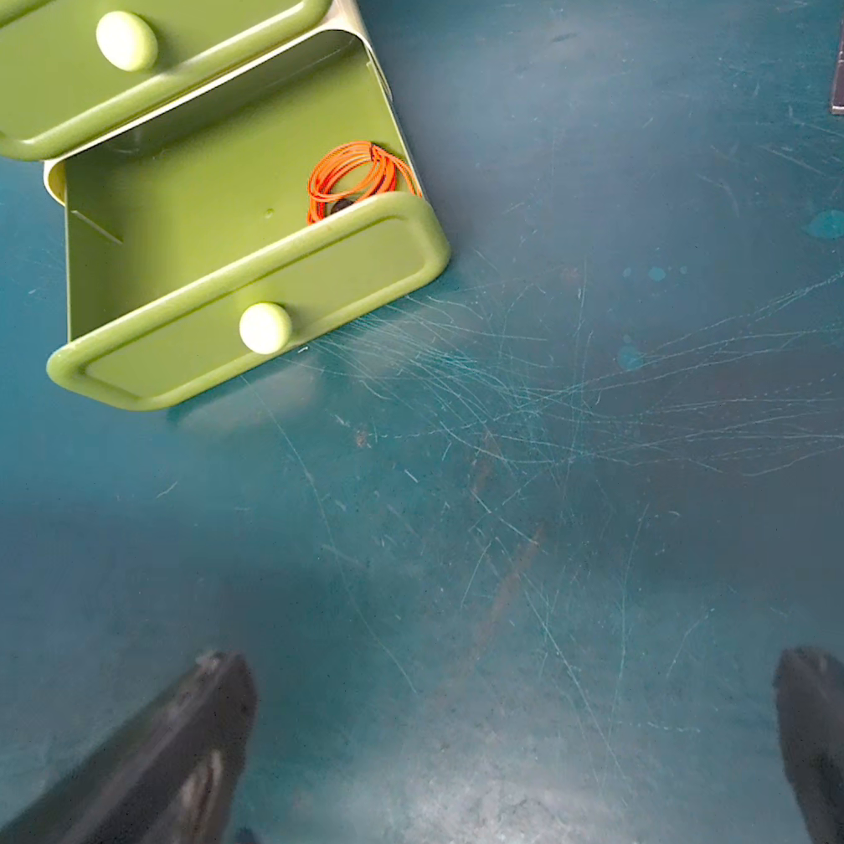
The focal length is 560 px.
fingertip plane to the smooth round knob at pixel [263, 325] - 0.199 m.
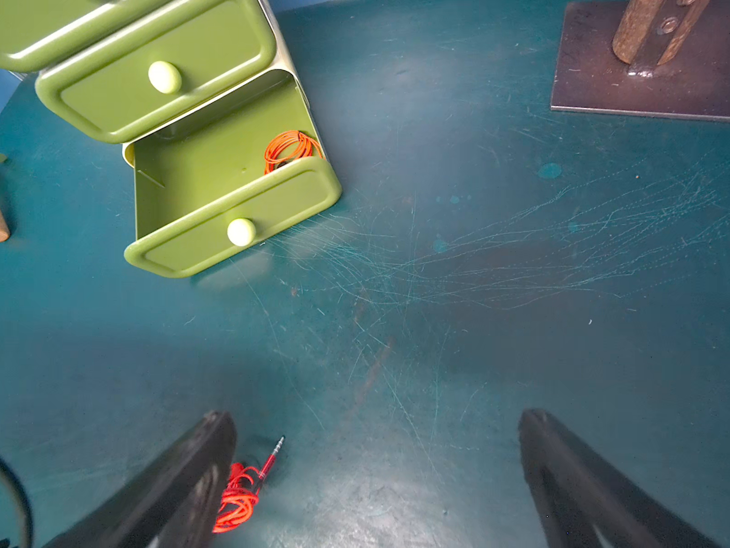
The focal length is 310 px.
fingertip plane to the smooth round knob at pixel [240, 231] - 0.200 m.
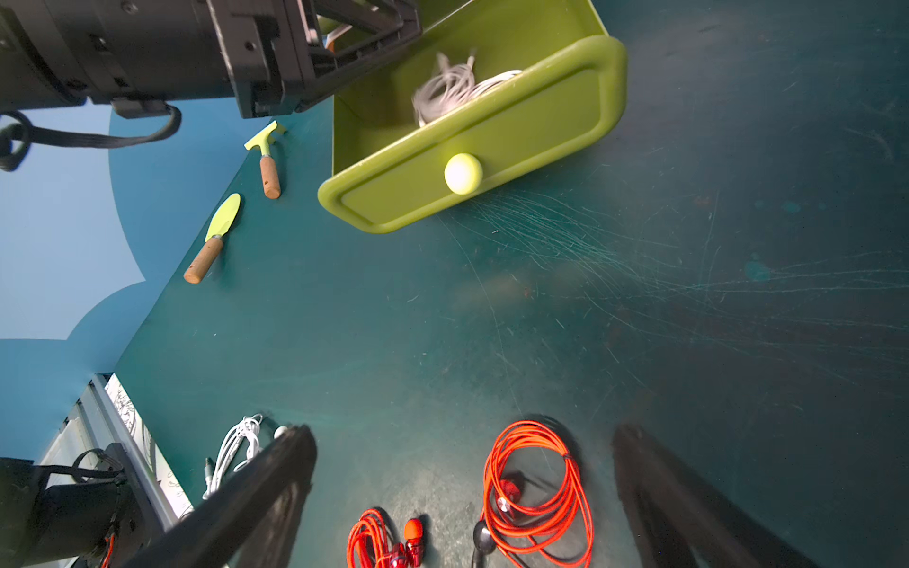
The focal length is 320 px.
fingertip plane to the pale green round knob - 0.140 m.
